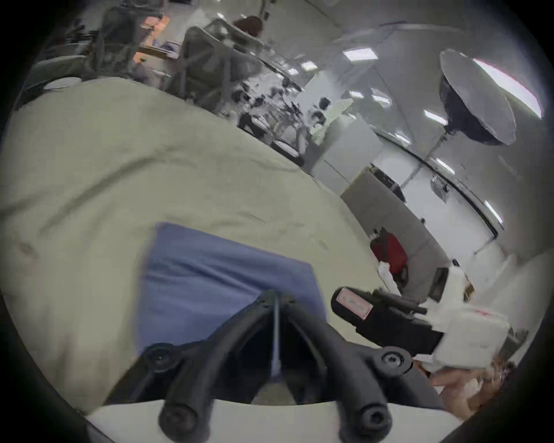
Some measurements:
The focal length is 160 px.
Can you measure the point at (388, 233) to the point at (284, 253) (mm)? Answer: 848
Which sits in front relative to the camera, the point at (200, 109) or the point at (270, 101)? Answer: point at (200, 109)
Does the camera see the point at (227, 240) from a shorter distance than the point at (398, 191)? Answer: yes
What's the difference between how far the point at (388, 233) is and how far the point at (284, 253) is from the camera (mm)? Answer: 532
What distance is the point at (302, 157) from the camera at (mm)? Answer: 2979
